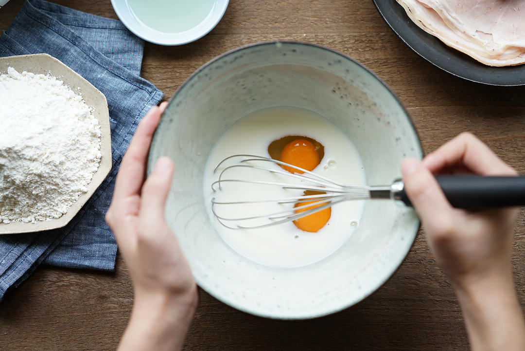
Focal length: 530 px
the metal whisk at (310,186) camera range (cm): 48
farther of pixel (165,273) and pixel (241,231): pixel (241,231)
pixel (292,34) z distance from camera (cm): 53
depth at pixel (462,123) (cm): 52
